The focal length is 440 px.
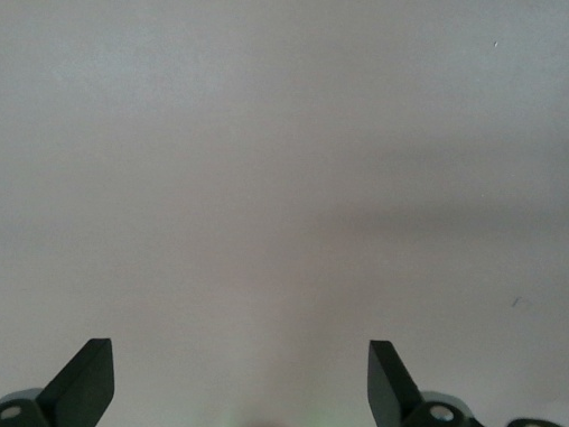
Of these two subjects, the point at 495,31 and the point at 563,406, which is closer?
the point at 495,31

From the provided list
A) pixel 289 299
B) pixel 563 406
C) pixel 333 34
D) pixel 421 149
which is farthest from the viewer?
pixel 563 406

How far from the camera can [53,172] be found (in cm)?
62.1

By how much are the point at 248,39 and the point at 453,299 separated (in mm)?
484

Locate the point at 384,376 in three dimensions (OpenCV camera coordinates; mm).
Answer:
(29, 47, 129)

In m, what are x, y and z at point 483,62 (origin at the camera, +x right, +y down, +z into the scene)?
(0.266, -0.203, 0.583)

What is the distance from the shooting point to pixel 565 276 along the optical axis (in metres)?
0.661

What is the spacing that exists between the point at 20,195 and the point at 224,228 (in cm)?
31.0

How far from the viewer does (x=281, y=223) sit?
2.098 feet

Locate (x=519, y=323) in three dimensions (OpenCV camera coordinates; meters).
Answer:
(0.359, 0.168, 0.680)

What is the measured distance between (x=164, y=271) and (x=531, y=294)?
0.558 meters

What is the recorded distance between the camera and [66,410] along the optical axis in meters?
0.119

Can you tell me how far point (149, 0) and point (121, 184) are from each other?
25.6 cm

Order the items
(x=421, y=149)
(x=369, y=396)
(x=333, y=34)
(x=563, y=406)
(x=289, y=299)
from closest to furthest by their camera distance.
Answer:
(x=369, y=396) → (x=333, y=34) → (x=421, y=149) → (x=289, y=299) → (x=563, y=406)

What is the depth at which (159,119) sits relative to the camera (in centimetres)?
60.2

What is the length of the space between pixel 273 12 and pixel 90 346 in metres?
0.526

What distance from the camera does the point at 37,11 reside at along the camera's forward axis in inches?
22.29

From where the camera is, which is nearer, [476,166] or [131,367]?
[476,166]

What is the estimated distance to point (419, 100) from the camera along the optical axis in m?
0.595

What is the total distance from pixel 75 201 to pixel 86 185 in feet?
0.101

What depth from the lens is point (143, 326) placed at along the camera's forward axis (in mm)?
683

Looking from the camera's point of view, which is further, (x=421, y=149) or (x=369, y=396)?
(x=421, y=149)

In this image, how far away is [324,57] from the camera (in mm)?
574
